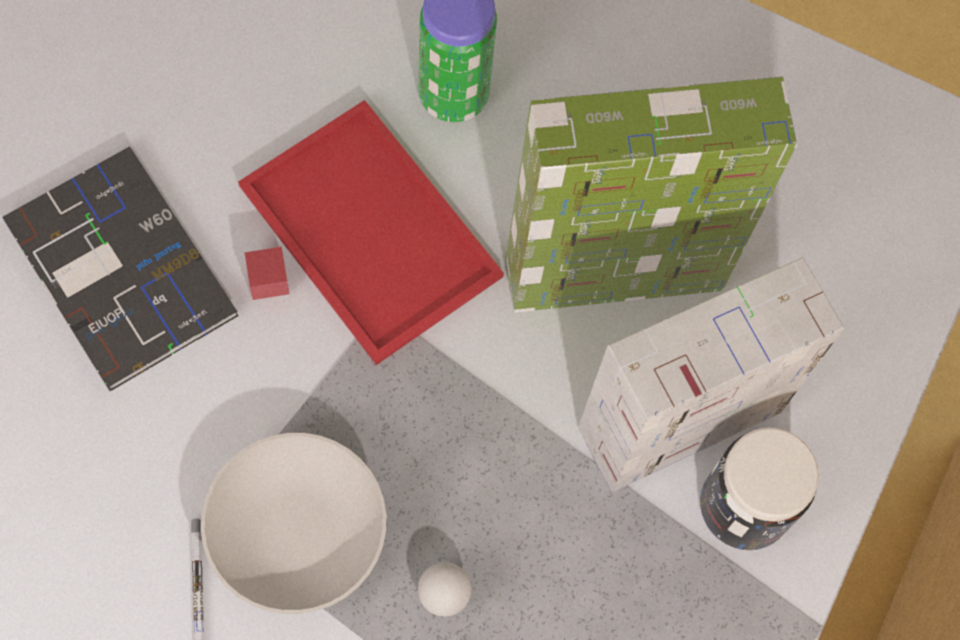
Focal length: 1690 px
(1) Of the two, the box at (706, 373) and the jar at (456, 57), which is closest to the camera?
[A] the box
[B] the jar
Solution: A
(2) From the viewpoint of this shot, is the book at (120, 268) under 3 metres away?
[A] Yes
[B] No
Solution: A
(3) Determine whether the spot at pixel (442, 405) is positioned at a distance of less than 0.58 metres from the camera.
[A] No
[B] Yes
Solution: A
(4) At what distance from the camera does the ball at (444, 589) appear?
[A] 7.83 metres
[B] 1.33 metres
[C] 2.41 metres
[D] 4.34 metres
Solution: B
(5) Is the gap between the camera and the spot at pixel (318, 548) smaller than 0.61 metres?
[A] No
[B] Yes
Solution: A
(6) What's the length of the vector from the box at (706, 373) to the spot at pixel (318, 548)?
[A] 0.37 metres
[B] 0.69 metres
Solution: A
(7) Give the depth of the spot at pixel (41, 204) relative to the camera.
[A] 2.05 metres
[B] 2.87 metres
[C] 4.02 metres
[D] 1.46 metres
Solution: D
